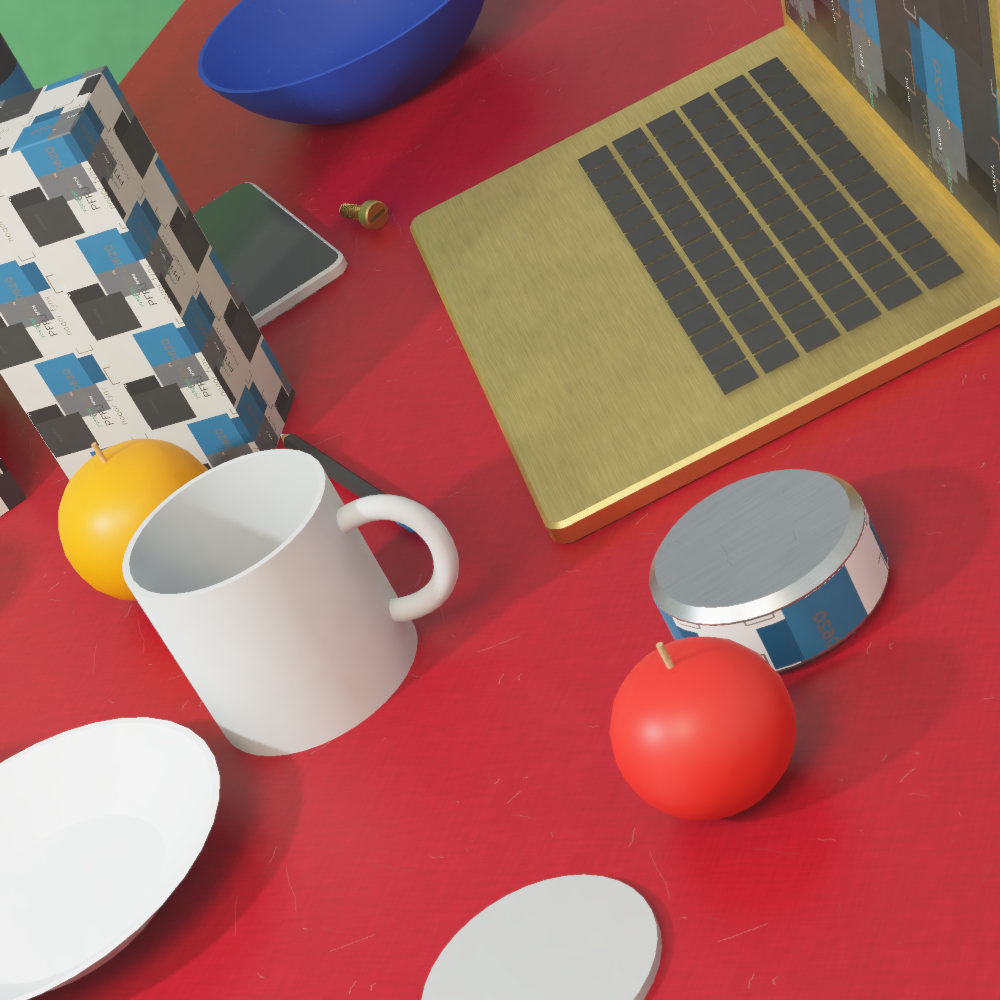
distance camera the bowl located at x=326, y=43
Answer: 162 centimetres
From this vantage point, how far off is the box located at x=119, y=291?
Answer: 123 centimetres
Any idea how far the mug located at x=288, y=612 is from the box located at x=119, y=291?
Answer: 24 centimetres
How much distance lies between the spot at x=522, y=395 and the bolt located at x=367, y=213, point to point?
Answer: 25 centimetres
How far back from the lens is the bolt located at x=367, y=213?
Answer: 142 centimetres
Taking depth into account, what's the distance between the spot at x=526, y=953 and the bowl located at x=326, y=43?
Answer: 82 centimetres
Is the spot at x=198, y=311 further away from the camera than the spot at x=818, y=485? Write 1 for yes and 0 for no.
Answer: 1
